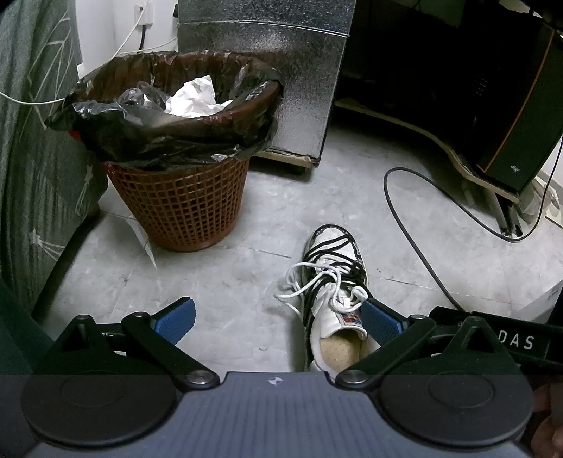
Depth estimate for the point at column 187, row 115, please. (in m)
0.245 m
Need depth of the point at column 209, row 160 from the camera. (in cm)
24.5 cm
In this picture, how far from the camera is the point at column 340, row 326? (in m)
0.298 m
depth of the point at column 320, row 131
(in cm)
47.1 cm
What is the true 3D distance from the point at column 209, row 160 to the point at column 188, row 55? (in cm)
27.5 cm
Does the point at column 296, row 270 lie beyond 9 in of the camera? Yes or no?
Yes
